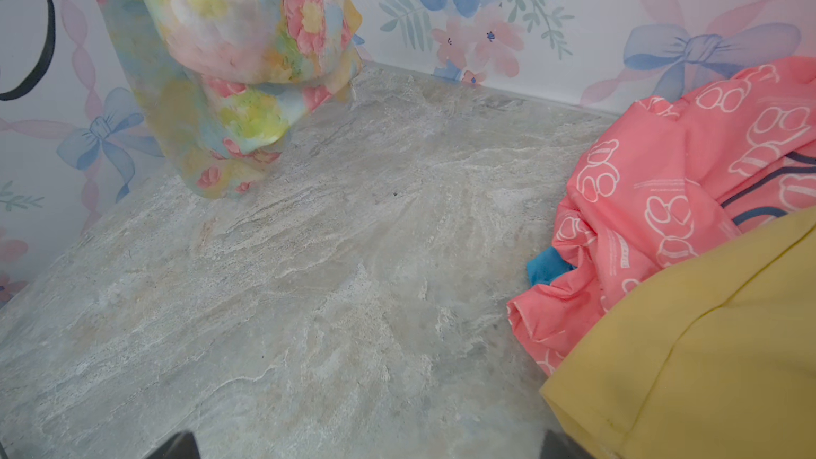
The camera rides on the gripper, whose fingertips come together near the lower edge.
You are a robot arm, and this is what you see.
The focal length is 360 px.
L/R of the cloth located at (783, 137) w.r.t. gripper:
Right.
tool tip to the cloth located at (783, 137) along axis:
0.221 metres.
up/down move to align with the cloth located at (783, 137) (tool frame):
0.035 metres up.
